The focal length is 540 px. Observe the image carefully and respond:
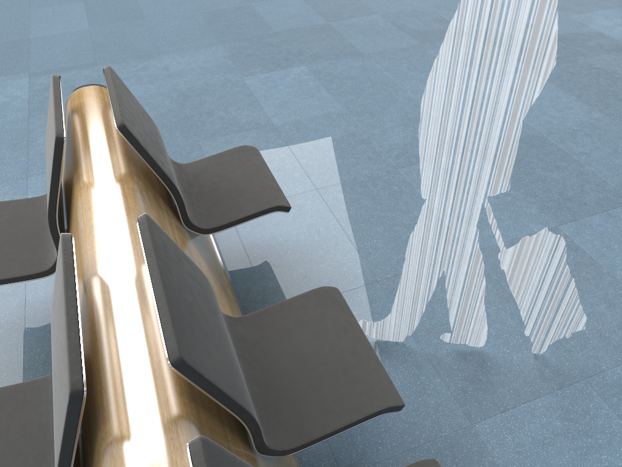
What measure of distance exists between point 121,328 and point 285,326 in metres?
0.61

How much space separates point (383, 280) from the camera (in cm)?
241

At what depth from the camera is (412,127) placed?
11.1ft

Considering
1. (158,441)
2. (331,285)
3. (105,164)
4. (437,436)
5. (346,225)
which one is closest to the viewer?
(158,441)

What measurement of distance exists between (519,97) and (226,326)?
1.06m

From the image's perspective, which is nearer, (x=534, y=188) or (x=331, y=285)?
(x=331, y=285)

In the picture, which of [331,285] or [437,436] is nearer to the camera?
[437,436]

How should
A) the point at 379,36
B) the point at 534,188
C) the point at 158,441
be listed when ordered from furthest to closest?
the point at 379,36
the point at 534,188
the point at 158,441

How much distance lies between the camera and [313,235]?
2.64 metres

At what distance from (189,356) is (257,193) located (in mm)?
1219

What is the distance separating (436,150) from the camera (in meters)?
1.55

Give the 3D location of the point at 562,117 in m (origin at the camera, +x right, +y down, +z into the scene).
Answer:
(1.60, -0.74, 3.44)

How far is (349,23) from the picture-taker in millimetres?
4703

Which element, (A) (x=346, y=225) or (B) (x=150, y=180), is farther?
(A) (x=346, y=225)

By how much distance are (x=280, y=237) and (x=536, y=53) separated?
1554mm

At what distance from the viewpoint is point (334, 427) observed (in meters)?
1.47

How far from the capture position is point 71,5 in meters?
5.21

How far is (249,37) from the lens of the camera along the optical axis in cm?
452

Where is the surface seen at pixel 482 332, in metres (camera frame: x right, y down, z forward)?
(0.66, 0.38, 2.06)

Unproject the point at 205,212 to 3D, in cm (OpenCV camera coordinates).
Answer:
(-43, -9, 219)

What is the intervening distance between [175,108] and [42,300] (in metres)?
1.72

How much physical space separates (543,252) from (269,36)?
11.3 feet

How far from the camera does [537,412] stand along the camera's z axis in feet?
6.28
